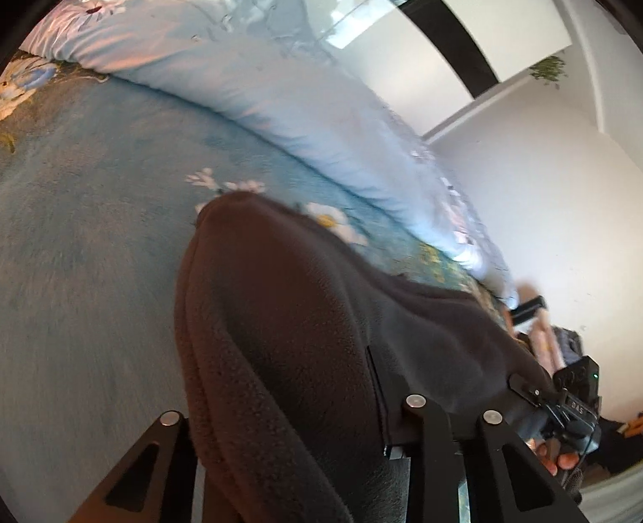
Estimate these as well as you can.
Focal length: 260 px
Prompt: Is the pale blue quilt @ (256, 77) nearer to the point the photo was taken from than the spot at pixel (229, 69)?
Response: no

Prompt: Give me the difference in range between the spot at pixel (332, 188) and the spot at pixel (214, 128), the first being farther.
Response: by 111 mm

Prompt: closer to camera: the spot at pixel (285, 75) or the spot at pixel (171, 185)?
Response: The spot at pixel (171, 185) is closest.

Prompt: The spot at pixel (131, 170) and the spot at pixel (357, 191): which is further from the camera?
Response: I'd go with the spot at pixel (357, 191).

Prompt: I'd like to know the distance between the spot at pixel (214, 128) and the pale blue quilt @ (256, 77).
Response: It's about 104 mm.

Prompt: How far is the spot at pixel (171, 185) from the spot at pixel (285, 75)?
Response: Roughly 316 mm in a straight line.

